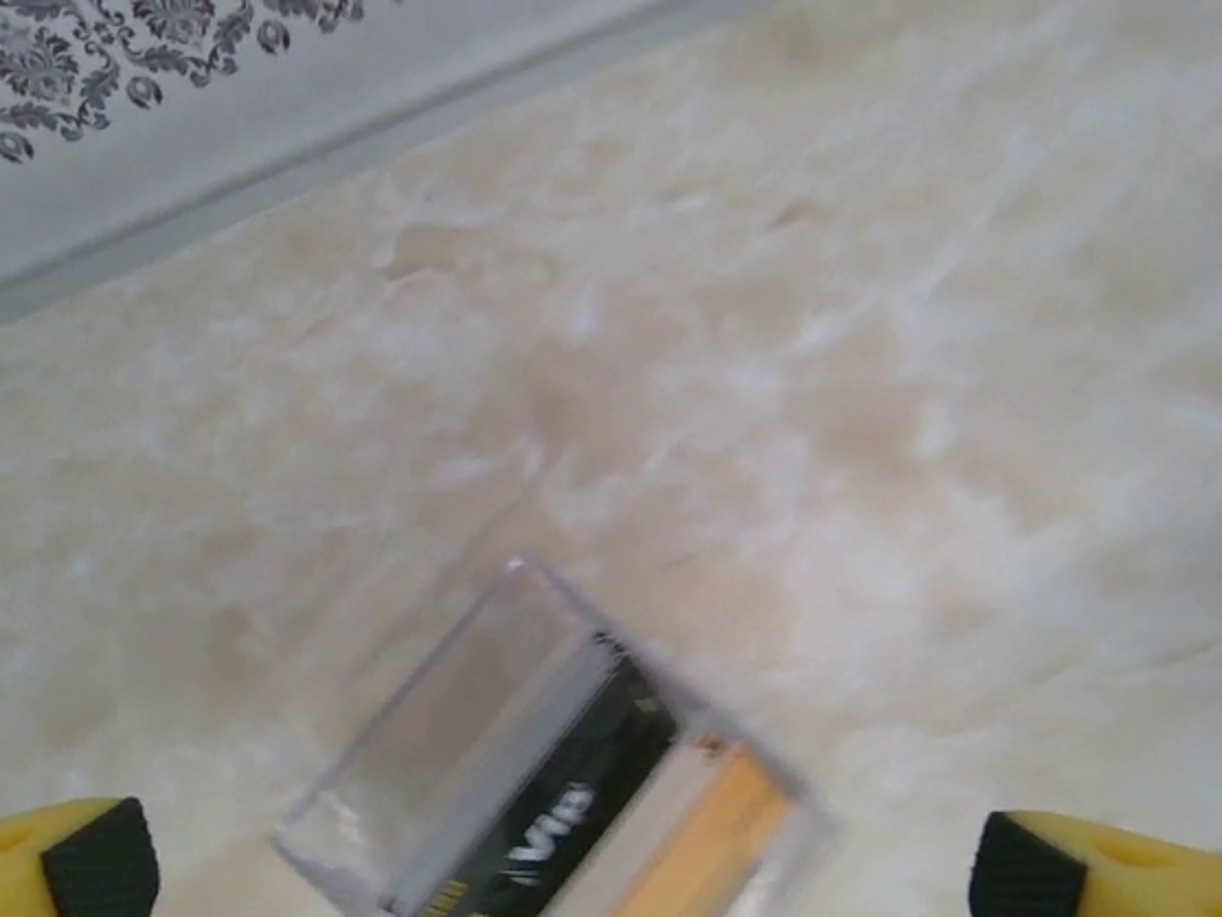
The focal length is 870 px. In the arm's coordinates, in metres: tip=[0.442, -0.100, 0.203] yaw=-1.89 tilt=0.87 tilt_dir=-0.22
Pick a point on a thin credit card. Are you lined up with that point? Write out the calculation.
Thin credit card: at (593, 773)
Spot straight below the gripper: (619, 880)
Error right in the image ≈ -0.007 m
Error up in the image ≈ 0.027 m
Image right, in the arm's axes = (cos(yaw), sin(yaw)) = (cos(-1.89), sin(-1.89)) = (-0.314, -0.949)
Image up, in the arm's axes = (-sin(yaw), cos(yaw)) = (0.949, -0.314)
Move = error right × image right + error up × image up = -0.007 × (-0.314, -0.949) + 0.027 × (0.949, -0.314) = (0.028, -0.002) m
Goal = tip + move = (0.442, -0.100) + (0.028, -0.002) = (0.470, -0.102) m
Length of the move = √(0.028² + (-0.002)²) = 0.028 m
Lined up (within 0.02 m)? 0.028 ≥ 0.02, so no
